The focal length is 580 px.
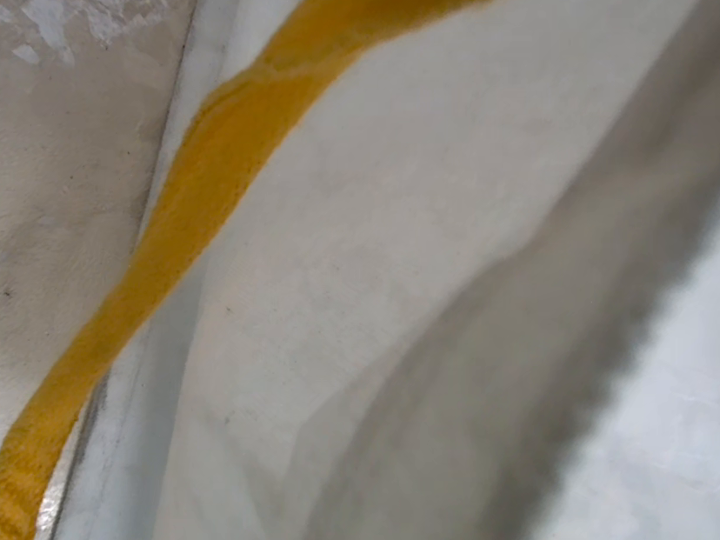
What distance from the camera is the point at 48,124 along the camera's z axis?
19.4 centimetres

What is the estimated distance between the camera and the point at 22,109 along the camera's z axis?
19.0 cm

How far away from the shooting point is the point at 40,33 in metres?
0.190

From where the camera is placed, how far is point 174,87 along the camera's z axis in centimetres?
21.5

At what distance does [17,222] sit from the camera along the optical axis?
0.193 metres

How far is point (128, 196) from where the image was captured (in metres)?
0.211

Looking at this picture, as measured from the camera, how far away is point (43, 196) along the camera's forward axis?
0.196 m

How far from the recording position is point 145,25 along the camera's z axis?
0.678 feet
